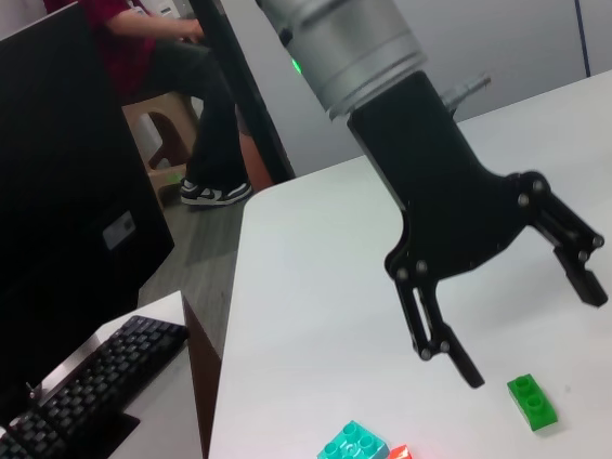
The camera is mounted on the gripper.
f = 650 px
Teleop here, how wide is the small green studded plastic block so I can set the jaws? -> Maybe 1.6cm.
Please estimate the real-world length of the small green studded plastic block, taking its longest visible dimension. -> It comes to about 3.1cm.
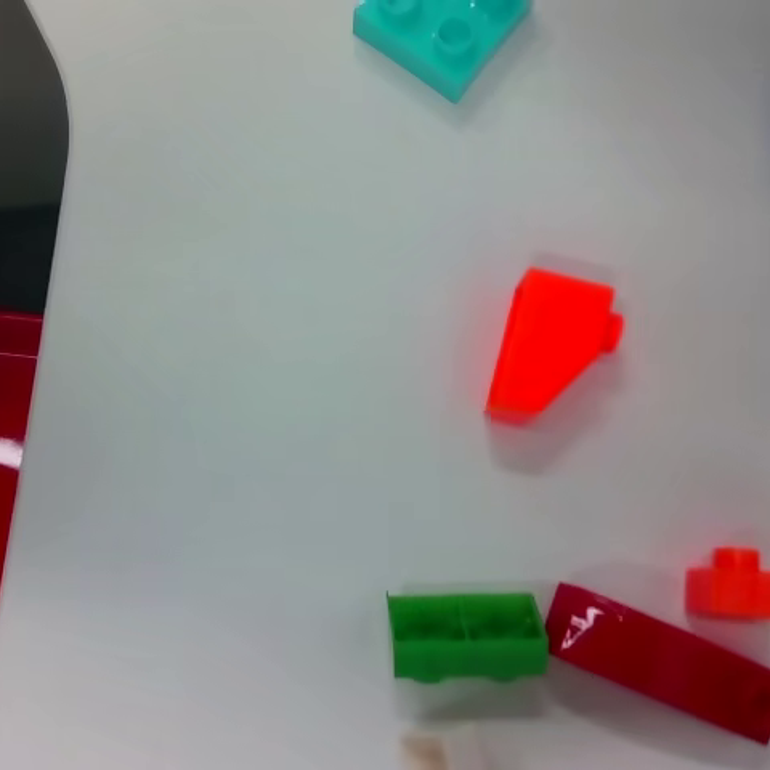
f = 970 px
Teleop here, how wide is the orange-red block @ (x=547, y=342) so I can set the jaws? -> Maybe 2.0cm.
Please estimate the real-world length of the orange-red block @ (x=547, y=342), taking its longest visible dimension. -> It comes to about 3.0cm.
